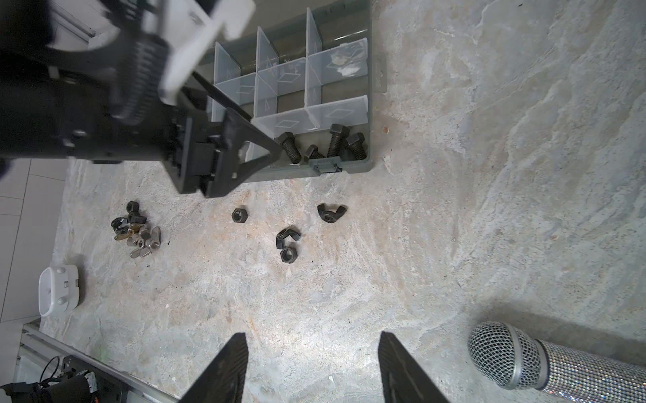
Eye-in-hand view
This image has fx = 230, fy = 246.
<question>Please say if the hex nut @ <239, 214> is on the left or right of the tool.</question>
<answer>Left, as far as I can tell.</answer>
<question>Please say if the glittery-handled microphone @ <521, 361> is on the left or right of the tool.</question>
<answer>Right, as far as I can tell.</answer>
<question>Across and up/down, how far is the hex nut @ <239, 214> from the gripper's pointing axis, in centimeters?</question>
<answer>Move 11.3 centimeters left and 7.2 centimeters down.</answer>
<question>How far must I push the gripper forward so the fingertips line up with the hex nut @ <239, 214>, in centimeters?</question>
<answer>26.0 centimeters from the fingertips.</answer>
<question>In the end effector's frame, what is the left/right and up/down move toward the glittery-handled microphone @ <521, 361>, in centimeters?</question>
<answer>Shift 17.3 centimeters right and 9.4 centimeters down.</answer>
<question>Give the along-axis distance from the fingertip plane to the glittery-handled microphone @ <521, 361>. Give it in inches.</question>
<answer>I'd say 2.0 inches.</answer>
